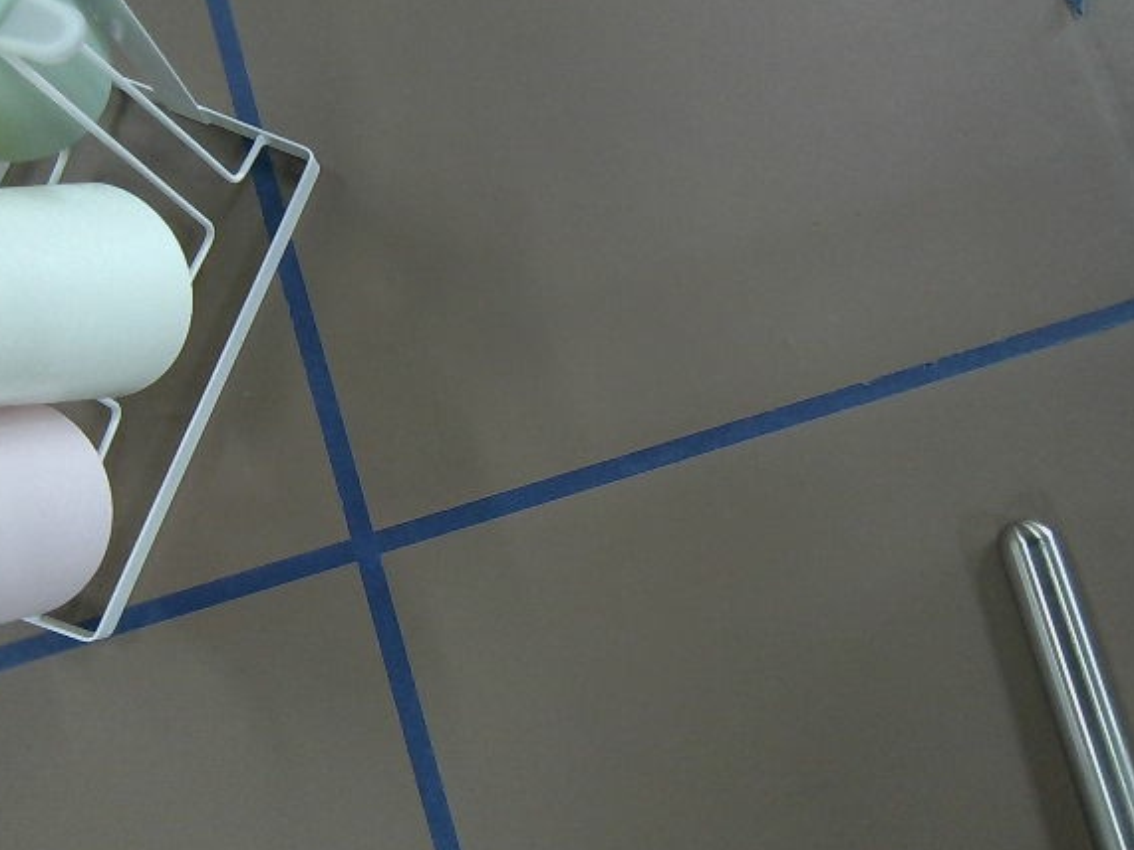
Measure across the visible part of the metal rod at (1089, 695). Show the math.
Actual span ≈ 2.4 cm
Edge pixels: (1055, 706), (1108, 689)
Apparent span = √((1108 − 1055)² + (706 − 689)²) = 56 px
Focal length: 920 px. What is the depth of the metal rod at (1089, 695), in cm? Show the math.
Distance from the camera = focal length × actual span / apparent span = 920 × 2.4 / 56 = 39.4 cm
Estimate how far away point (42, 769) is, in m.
0.374
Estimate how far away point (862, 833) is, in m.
0.389
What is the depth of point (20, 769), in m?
0.373
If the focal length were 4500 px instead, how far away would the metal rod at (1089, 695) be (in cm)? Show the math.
Distance from the camera = focal length × actual span / apparent span = 4500 × 2.4 / 56 = 192.9 cm
